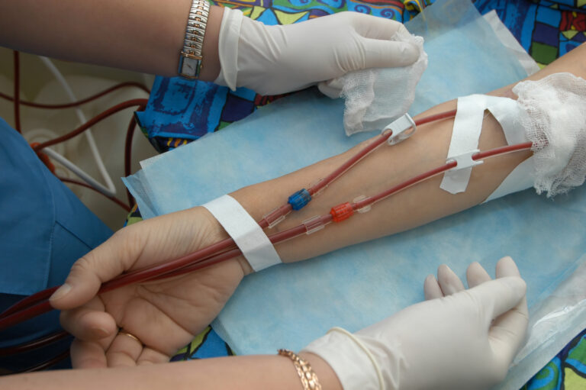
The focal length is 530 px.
> Depth comparison between the white latex glove at (x=305, y=50) and the adhesive tape on arm at (x=244, y=232): which is farther?
The white latex glove.
> How far is it from the white latex glove at (x=305, y=50) over to the white tube clamp at (x=400, y=129) in inches?
Roughly 4.0 in.
> please estimate depth for the white tube clamp at (x=400, y=129)
(Unit: inches)
Roughly 14.3 in.
> Between the adhesive tape on arm at (x=244, y=232) and the white plastic connector at (x=465, y=160), how far is it in inches?
Roughly 6.2 in.
> From where this photo was taken, how far away is the white plastic connector at (x=465, y=160) in inches?
Roughly 14.2 in.
> Check whether the spot at pixel (x=466, y=315) lies at a greater depth than the spot at pixel (x=536, y=278). Reply YES or NO.
NO.
